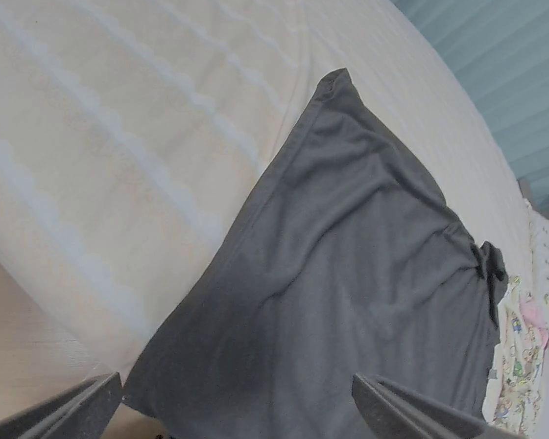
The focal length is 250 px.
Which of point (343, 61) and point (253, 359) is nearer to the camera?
point (253, 359)

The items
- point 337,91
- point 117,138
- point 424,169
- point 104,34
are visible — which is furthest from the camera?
point 424,169

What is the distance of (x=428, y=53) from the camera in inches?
32.29

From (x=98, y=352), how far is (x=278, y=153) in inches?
8.20

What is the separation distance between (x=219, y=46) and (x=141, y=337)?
29.1cm

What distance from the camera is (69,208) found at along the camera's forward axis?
0.440ft

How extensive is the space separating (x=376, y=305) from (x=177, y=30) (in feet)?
1.156

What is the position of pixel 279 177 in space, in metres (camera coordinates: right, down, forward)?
(0.005, -0.035, 0.214)

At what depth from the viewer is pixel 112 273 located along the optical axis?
137mm

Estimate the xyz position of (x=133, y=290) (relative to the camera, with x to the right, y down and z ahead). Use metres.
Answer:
(-0.088, 0.044, 0.141)

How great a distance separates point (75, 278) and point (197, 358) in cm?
9.5

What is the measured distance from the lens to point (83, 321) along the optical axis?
0.409 feet

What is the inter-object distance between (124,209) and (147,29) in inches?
7.97

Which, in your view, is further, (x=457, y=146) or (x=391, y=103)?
(x=457, y=146)

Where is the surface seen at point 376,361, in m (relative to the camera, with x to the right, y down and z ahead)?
(0.105, 0.135, 0.220)

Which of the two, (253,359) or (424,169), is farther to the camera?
(424,169)

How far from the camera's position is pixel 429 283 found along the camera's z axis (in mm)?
300

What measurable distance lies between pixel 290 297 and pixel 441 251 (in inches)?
10.87

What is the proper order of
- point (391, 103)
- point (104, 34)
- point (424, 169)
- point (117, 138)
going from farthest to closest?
point (391, 103) > point (424, 169) > point (104, 34) > point (117, 138)

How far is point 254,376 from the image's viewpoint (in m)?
0.157

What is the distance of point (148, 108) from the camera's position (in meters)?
0.186

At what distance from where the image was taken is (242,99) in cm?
23.7

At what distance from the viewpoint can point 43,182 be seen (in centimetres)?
12.9
